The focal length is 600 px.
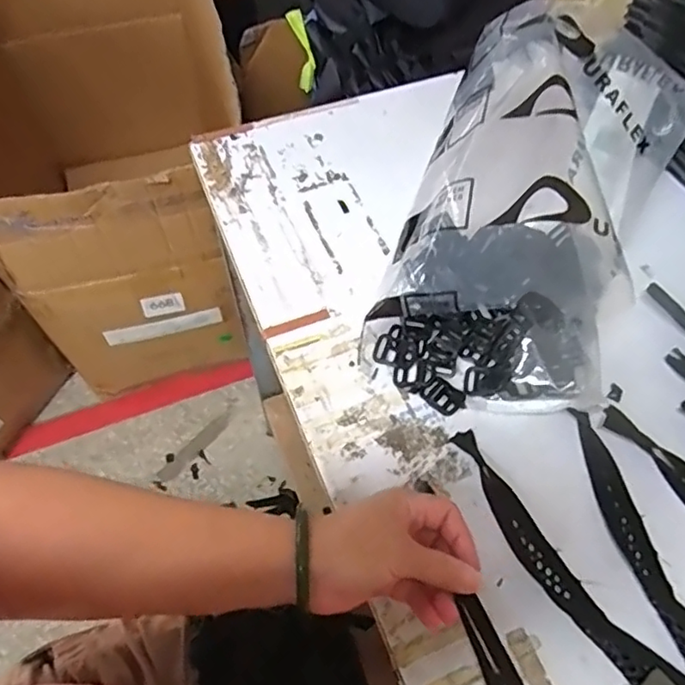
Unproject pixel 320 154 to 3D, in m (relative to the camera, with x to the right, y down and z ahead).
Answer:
(-0.024, -0.203, 0.648)

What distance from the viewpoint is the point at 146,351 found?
45.19 inches

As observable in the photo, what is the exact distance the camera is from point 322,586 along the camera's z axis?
0.373 meters

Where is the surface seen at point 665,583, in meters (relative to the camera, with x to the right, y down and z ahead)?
(0.233, 0.174, 0.432)

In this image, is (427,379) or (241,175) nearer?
(427,379)

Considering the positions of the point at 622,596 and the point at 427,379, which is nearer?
the point at 622,596

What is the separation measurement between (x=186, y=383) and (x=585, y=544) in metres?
0.983

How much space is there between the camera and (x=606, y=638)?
1.349 ft

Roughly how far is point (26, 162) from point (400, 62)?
109.2 centimetres

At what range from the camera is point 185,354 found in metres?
1.197

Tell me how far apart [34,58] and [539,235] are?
1.207m

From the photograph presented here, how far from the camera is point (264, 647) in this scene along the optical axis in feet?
1.480

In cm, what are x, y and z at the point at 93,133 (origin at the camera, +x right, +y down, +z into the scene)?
(-65.2, -54.7, 158.0)

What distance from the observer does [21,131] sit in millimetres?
1426

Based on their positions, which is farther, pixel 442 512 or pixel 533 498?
pixel 533 498

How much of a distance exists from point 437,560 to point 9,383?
3.248 feet

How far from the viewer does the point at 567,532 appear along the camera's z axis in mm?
451

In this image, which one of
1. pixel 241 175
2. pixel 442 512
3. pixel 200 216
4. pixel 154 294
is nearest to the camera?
pixel 442 512

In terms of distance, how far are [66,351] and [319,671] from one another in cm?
84.8

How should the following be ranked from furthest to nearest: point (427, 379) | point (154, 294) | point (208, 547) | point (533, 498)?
1. point (154, 294)
2. point (427, 379)
3. point (533, 498)
4. point (208, 547)

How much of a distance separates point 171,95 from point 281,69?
62.8cm

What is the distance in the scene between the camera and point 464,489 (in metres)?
0.471

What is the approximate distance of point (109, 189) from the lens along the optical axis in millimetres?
854
